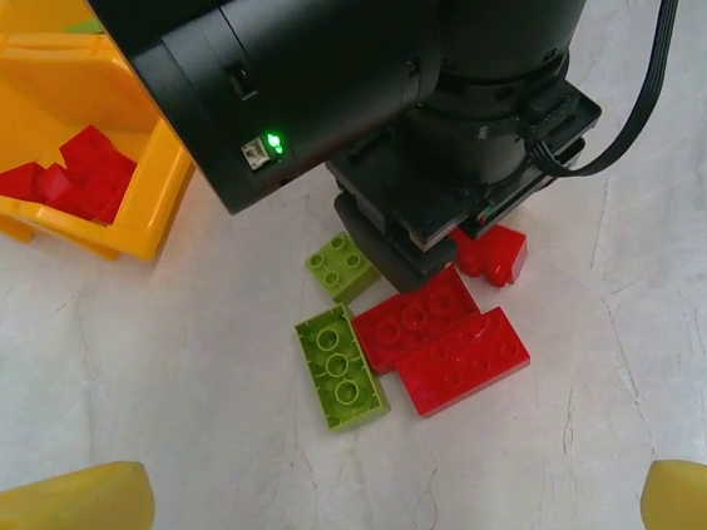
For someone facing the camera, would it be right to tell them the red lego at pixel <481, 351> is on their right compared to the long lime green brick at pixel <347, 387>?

no

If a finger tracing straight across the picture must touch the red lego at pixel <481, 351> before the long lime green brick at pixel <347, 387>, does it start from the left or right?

right

